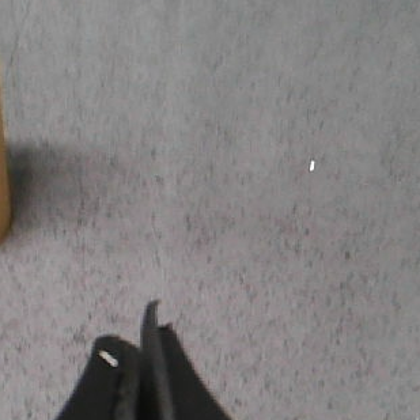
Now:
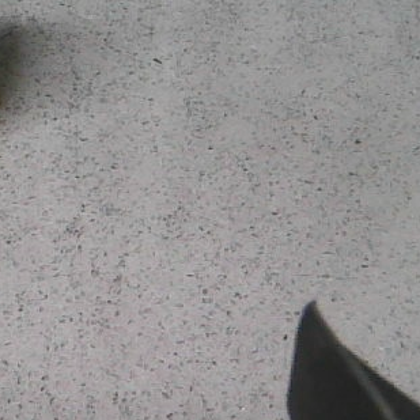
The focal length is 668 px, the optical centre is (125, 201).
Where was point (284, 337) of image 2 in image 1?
out of view
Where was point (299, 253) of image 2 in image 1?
[295, 361]
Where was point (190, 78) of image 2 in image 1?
[190, 195]
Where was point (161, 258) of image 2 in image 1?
hidden
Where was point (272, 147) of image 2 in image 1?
[267, 260]
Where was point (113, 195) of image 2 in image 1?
[118, 304]
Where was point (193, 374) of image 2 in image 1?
out of view
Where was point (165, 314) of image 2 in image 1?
out of view
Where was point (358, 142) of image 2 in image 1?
[347, 254]
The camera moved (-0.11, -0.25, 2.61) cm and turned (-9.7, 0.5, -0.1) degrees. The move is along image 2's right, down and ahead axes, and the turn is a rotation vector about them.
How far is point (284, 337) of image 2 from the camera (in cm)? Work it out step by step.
Match in image 1: out of view, so can't triangulate
Depth by eye ≈ 30.3 cm
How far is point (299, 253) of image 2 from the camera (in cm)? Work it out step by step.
Match in image 1: (295, 361)
Lens distortion: small
Without the rotation = (295, 361) rotated by (9.7, -0.5, 0.1) degrees = (284, 245)
Disparity in x = 284 − 299 = -15 px
Pixels from centre = 284 − 125 = 159 px
Depth = (focal length × move right − pixels from centre × move ahead) / disparity = (668 × (-0.11) − 159 × 2.61) / (-15) = (-73.48 − 414.99) / (-15) = -488.47 / (-15) = 32.6 cm
